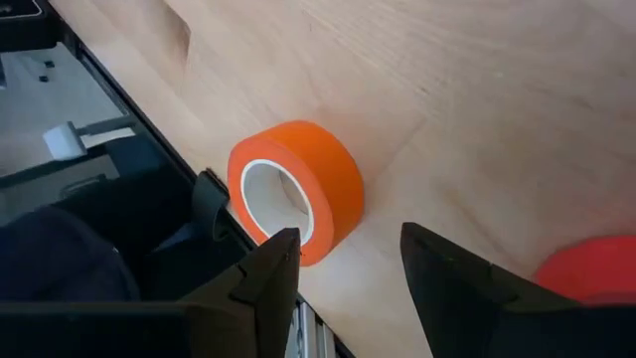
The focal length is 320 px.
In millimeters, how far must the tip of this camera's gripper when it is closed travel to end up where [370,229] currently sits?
39

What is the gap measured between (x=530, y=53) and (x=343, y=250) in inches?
4.43

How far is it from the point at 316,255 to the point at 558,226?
0.085 metres

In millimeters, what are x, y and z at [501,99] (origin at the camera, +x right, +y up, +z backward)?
(53, 24, -93)

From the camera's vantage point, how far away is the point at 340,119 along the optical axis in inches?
5.18

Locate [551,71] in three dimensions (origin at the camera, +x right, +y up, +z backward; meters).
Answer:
(0.061, 0.029, -0.084)

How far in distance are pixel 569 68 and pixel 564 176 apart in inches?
1.17

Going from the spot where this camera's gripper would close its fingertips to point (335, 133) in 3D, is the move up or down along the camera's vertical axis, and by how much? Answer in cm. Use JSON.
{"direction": "up", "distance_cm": 3.9}

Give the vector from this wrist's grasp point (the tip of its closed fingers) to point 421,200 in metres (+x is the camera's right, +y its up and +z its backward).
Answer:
(0.029, 0.011, -0.014)

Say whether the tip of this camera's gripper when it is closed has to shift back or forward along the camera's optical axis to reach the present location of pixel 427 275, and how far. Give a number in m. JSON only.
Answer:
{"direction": "back", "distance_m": 0.023}

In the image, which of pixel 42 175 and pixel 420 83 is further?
pixel 42 175

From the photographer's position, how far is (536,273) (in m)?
0.106

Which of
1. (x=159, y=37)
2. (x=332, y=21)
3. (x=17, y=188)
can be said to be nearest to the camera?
(x=332, y=21)

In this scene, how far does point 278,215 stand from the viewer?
6.35 inches

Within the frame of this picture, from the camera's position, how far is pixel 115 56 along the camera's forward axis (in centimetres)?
22.6

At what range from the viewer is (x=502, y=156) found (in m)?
0.099

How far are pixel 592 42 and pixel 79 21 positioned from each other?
306 mm

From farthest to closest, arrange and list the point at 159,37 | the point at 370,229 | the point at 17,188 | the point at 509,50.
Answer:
1. the point at 17,188
2. the point at 159,37
3. the point at 370,229
4. the point at 509,50

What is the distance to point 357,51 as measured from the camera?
115 mm

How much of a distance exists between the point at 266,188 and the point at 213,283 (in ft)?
0.308

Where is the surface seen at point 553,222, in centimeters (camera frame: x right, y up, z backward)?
(7.2, -1.2, -9.8)

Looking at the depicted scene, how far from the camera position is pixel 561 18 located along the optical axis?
0.257 feet

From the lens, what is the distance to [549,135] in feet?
0.294

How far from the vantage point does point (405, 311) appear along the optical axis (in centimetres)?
15.3

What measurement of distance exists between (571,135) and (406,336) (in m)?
0.118

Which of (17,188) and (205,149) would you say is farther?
(17,188)

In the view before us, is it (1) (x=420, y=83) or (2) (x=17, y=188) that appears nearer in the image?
(1) (x=420, y=83)
